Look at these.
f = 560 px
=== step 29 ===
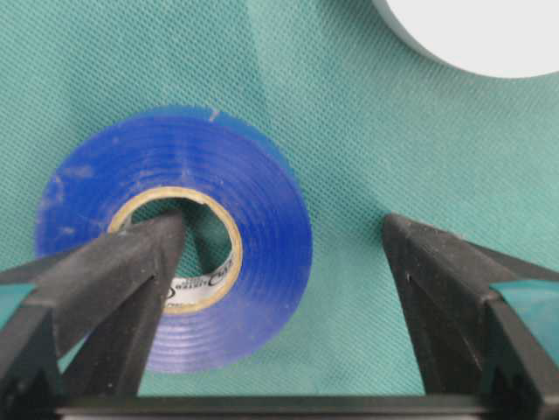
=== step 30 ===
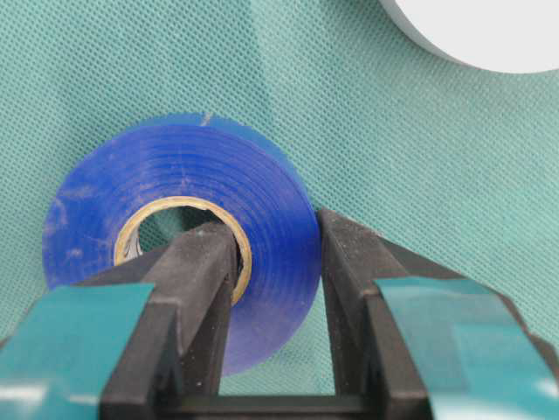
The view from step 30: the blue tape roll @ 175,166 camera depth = 13.1 centimetres
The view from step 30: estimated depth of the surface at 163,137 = 12.9 centimetres
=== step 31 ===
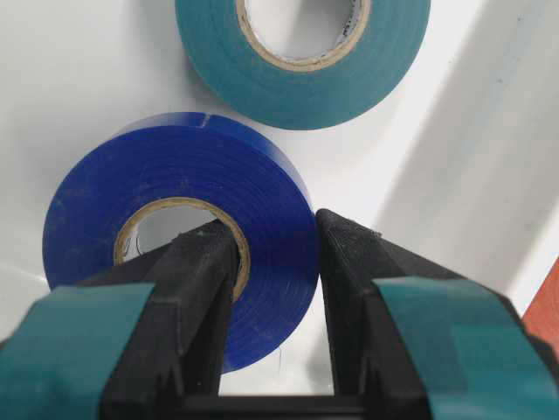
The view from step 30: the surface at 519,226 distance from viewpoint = 16.3 centimetres
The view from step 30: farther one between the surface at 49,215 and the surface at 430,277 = the surface at 49,215
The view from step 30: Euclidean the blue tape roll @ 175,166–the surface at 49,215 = 3.3 centimetres
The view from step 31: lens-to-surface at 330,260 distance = 12.7 centimetres
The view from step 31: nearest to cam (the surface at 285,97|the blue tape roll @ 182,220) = the surface at 285,97
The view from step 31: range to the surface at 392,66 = 15.7 centimetres
